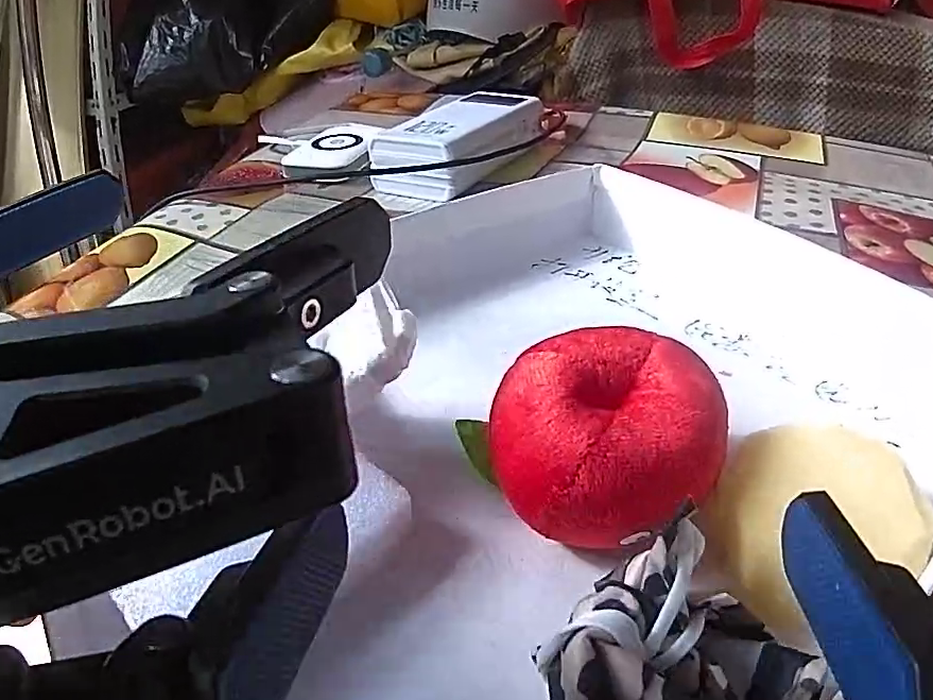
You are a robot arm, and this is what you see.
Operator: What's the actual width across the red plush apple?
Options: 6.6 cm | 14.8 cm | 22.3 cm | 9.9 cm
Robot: 6.6 cm
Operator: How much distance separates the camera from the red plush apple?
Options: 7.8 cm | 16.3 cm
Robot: 16.3 cm
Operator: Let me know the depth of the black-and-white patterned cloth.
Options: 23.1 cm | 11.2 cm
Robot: 11.2 cm
